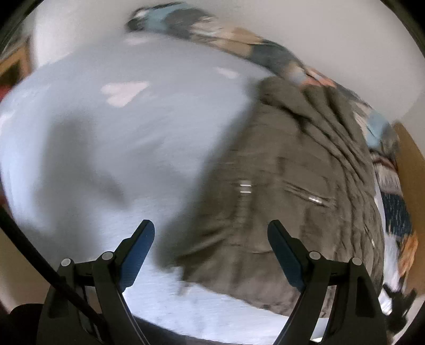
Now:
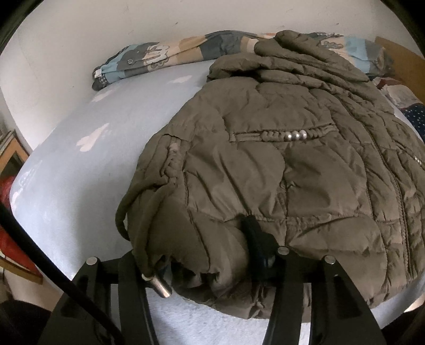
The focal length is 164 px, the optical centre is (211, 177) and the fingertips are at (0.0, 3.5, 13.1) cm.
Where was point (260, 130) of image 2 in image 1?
[298, 187]
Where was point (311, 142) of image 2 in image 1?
[320, 208]
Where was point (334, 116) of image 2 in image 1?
[337, 192]
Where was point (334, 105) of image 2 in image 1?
[340, 181]
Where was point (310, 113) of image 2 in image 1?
[326, 183]
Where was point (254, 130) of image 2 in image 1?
[295, 184]
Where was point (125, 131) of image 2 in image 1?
[170, 106]
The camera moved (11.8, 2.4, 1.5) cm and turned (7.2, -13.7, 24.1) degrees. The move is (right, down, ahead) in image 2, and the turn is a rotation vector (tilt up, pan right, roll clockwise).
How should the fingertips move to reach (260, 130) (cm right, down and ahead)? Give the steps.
Same point in image 1: (298, 187)
Lens distortion: too large to triangulate
Depth by eye ~ 16.0 cm
Right of the camera ~ 5.1 cm
Down from the camera ~ -4.8 cm
Offset = (right, down, depth) - fingertips = (5.1, -4.8, 16.0) - (0.0, 3.5, 13.1) = (5.1, -8.3, 2.9) cm
Would closing now pinch that exact spot? no
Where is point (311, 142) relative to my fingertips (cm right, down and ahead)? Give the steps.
Same point in image 1: (320, 208)
Lens distortion: too large to triangulate
Depth by eye ~ 14.7 cm
Right of the camera ~ 10.6 cm
Down from the camera ~ -3.7 cm
Offset = (right, down, depth) - fingertips = (10.6, -3.7, 14.7) - (0.0, 3.5, 13.1) = (10.6, -7.2, 1.6) cm
Would closing now pinch that exact spot? no
